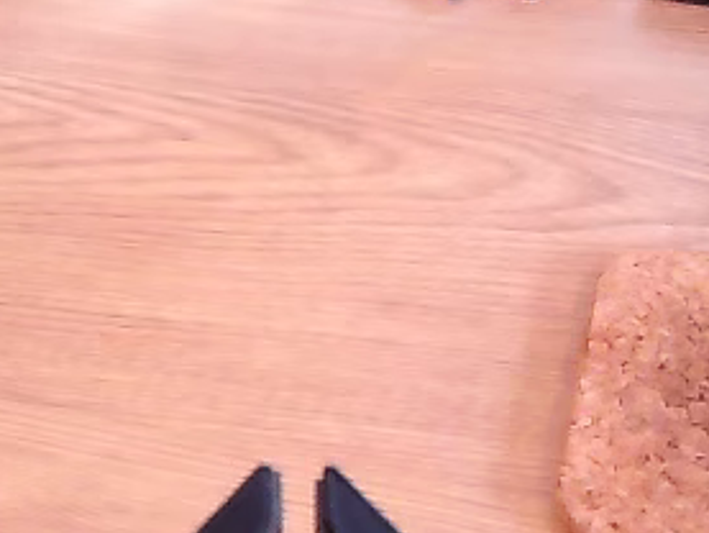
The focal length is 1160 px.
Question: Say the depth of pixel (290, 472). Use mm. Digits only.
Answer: 276

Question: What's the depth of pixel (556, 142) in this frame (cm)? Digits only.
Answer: 36.2

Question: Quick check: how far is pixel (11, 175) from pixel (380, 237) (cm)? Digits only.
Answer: 12.1

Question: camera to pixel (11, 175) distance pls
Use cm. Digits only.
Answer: 36.3

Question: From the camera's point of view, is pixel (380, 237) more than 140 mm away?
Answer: Yep

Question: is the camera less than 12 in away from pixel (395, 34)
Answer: Nope

